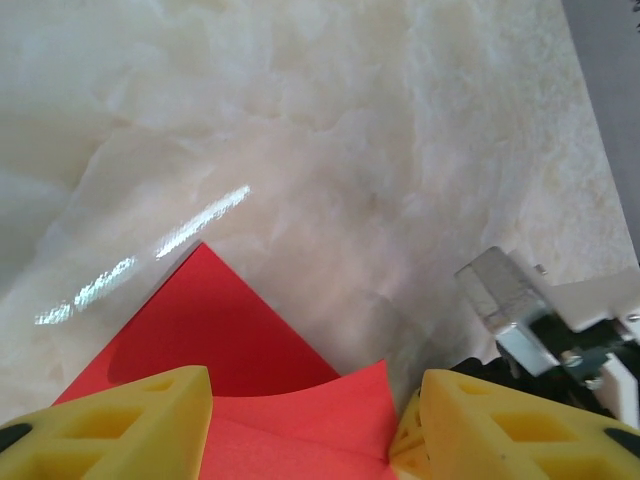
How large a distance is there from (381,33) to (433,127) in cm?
6.7

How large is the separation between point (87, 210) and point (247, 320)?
2.90 inches

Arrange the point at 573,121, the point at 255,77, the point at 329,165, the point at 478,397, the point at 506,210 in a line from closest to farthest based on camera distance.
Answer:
the point at 478,397 < the point at 255,77 < the point at 329,165 < the point at 506,210 < the point at 573,121

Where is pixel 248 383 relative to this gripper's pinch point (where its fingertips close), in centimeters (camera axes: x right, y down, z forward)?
(-2.8, 2.5, 7.1)

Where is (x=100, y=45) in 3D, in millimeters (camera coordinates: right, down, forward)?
(-75, -70, 138)

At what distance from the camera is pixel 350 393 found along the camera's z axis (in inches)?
7.65

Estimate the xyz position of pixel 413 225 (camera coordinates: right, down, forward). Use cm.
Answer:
(6.0, -1.1, 23.8)

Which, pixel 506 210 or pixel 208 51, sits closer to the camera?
pixel 208 51

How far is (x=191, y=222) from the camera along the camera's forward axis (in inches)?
6.07

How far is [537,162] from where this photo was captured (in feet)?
1.153

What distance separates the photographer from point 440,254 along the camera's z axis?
0.829 feet

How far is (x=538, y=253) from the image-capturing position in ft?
1.120

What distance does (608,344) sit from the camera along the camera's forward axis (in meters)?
0.133

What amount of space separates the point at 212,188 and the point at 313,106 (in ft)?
0.232

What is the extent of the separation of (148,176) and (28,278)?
0.051 meters

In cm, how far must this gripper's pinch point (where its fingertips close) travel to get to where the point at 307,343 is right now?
9.2

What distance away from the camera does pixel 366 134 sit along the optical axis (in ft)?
0.713

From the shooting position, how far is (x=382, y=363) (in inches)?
8.38

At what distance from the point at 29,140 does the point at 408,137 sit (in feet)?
0.627

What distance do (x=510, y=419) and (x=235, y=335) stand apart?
0.115 metres

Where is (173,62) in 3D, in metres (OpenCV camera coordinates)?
(-0.055, -0.071, 0.153)

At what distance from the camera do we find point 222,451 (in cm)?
15.6

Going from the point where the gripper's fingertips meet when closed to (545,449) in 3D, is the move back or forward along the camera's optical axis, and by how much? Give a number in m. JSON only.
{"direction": "back", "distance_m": 0.036}

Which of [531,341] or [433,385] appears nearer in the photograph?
[433,385]

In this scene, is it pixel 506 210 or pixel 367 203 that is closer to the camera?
pixel 367 203

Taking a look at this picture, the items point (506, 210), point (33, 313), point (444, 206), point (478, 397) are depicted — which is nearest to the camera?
point (478, 397)

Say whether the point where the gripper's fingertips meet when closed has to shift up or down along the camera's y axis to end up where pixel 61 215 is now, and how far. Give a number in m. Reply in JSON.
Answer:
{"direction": "up", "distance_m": 0.043}
